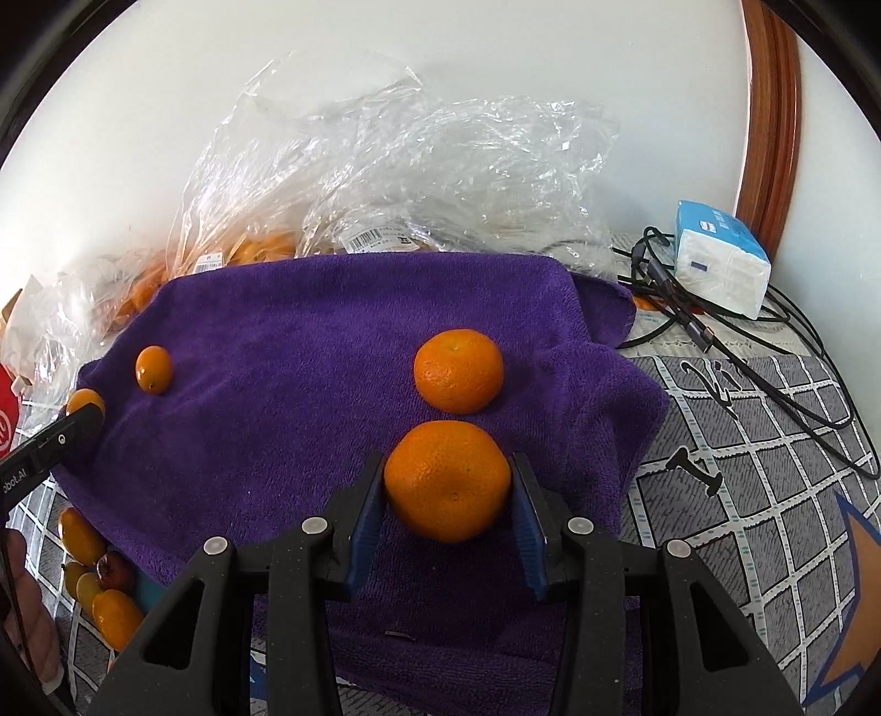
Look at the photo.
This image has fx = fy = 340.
(1) Tell me the distance from the viewpoint to the orange at pixel [447, 473]. Use a full sentence.
Solution: From the lens, the orange at pixel [447, 473] is about 9.5cm away.
(2) Does the orange at pixel [447, 473] fit in 9.6cm of space side to side?
Solution: yes
(3) I need the actual distance from the orange at pixel [447, 473] to the purple towel at pixel [292, 356], not the on-screen one. Use a full sentence.
Solution: A straight line from the orange at pixel [447, 473] to the purple towel at pixel [292, 356] would be 13.9cm long.
